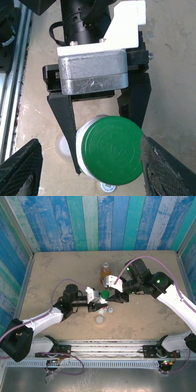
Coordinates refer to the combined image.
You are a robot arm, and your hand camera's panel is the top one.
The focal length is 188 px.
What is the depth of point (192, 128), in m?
0.416
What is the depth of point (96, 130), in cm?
11.0
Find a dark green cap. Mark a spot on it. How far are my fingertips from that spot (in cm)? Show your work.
Where the fingertips would meet: at (91, 147), depth ≈ 9.6 cm
Dark green cap: at (113, 149), depth ≈ 10.8 cm
Ahead = object depth - fingertip depth = 10.8 - 9.6 = 1.2 cm
Right of the fingertips ≈ 1.3 cm
Down from the fingertips ≈ 0.6 cm
Distance = √(ahead² + right² + down²) = √(1.2² + 1.3² + 0.6²) = 1.9 cm
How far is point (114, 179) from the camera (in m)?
0.105
